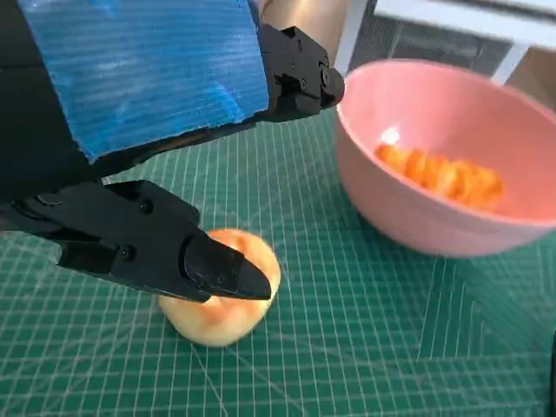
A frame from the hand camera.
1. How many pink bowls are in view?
There is one pink bowl.
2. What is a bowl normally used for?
A bowl is normally used for holding or serving food.
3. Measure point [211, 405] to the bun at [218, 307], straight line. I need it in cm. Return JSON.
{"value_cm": 6.1}
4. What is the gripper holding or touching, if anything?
Possibly the round, pale yellow-orange object
